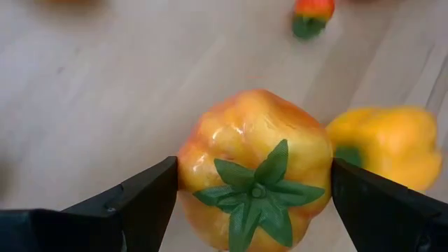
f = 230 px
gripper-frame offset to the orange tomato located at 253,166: 0.1 centimeters to the right, 1.1 centimeters up and 1.8 centimeters back
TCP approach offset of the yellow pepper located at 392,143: 3.7 centimeters
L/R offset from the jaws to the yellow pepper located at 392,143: 9.7 centimeters to the right
